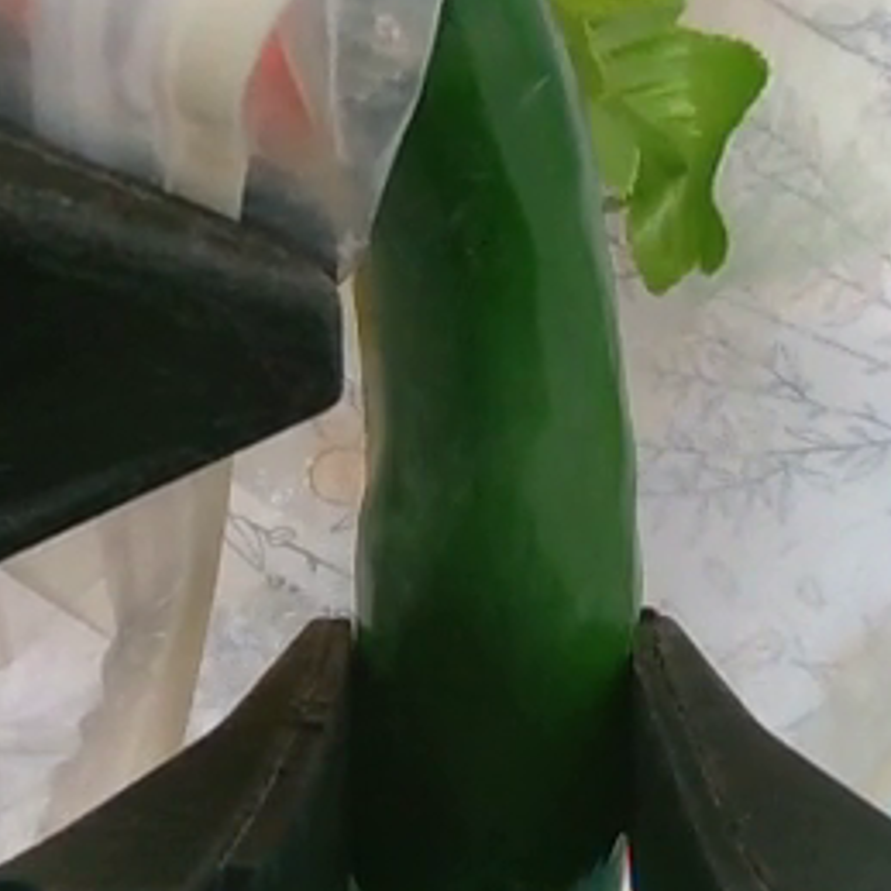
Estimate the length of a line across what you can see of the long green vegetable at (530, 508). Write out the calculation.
True size ≈ 2.5 cm
Edges: (367, 505), (632, 511)
Size in the image = √((632 - 367)² + (511 - 505)²) = 265 px
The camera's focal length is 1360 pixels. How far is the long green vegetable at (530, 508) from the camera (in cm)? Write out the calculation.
Distance = focal length · true size / size in the image = 1360 · 2.5 / 265 = 12.8 cm
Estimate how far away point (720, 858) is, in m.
0.083
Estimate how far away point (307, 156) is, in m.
0.088
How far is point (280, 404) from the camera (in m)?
0.094
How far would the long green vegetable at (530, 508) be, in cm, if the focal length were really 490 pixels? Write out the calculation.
Distance = focal length · true size / size in the image = 490 · 2.5 / 265 = 4.6 cm
